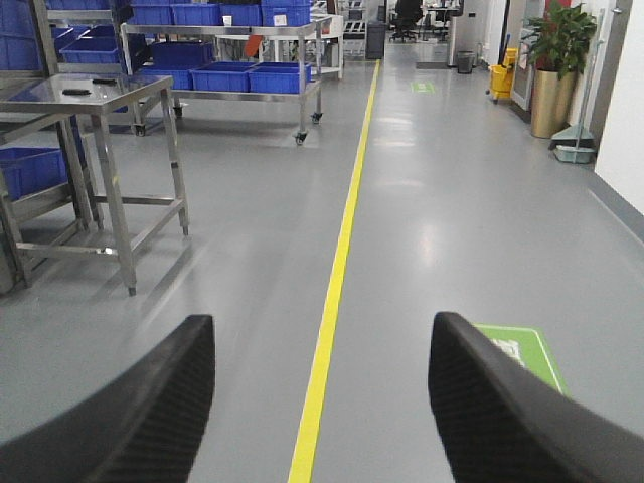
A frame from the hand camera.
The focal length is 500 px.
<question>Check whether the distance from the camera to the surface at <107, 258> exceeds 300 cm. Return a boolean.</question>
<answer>false</answer>
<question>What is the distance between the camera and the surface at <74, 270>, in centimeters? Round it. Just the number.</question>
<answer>223</answer>
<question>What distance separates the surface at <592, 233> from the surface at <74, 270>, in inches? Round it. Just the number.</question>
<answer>98</answer>
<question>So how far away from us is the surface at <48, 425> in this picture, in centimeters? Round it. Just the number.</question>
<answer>7</answer>
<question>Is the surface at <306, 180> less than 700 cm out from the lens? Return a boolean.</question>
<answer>true</answer>
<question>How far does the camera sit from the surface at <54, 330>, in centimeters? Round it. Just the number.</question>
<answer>184</answer>
